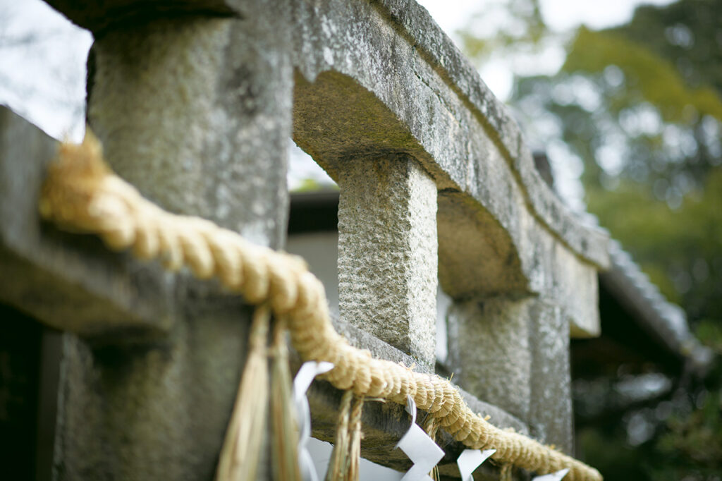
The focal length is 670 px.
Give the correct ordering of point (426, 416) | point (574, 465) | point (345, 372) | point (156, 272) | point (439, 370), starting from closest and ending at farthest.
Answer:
1. point (156, 272)
2. point (345, 372)
3. point (426, 416)
4. point (574, 465)
5. point (439, 370)

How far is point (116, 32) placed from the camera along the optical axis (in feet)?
3.52

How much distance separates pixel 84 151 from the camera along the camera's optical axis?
77 cm

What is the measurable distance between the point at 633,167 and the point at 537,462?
9165 mm

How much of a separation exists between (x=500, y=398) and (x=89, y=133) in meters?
1.77

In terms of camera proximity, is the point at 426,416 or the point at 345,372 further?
the point at 426,416

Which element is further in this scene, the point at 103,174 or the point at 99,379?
the point at 99,379

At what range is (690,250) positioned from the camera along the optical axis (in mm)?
7027

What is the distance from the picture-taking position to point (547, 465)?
2008 millimetres

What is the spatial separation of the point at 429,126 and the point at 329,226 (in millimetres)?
2358

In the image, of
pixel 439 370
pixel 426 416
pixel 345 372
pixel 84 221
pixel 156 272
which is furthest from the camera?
pixel 439 370

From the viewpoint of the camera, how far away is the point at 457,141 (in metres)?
1.81

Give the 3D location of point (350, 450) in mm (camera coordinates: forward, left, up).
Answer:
(1179, 19, -367)

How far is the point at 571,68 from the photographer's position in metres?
10.8

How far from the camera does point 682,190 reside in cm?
970

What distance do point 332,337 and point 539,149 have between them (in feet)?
9.94

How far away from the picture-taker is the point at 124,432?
0.90 meters

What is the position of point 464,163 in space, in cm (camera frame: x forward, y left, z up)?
(186, -29, 21)

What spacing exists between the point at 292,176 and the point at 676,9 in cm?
754

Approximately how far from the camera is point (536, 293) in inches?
94.6

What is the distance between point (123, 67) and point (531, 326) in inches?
69.4

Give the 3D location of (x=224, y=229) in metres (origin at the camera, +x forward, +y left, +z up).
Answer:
(0.92, 0.19, 0.01)

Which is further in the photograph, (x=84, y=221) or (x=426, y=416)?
(x=426, y=416)
